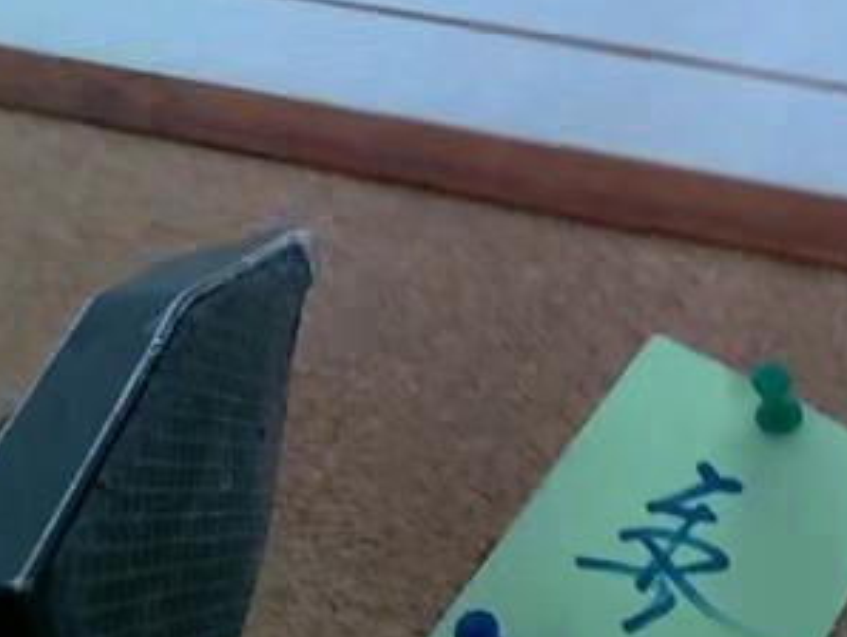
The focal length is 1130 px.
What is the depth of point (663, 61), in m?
0.27
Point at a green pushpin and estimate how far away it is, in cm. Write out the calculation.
Position in the image: (777, 413)
Edge pixels: (772, 362), (782, 432)
Apparent span = √((782 - 772)² + (432 - 362)²) = 71 px
Actual span ≈ 1.2 cm
Depth = focal length × actual span / apparent span = 1130 × 1.2 / 71 = 19.1 cm
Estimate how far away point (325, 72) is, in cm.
27.4
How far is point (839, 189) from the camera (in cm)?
24.5
